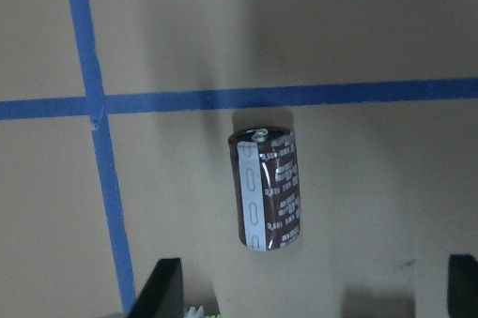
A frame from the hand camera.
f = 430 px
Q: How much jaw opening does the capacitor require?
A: That'd be about 0.029 m.
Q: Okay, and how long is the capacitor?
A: My estimate is 0.057 m.
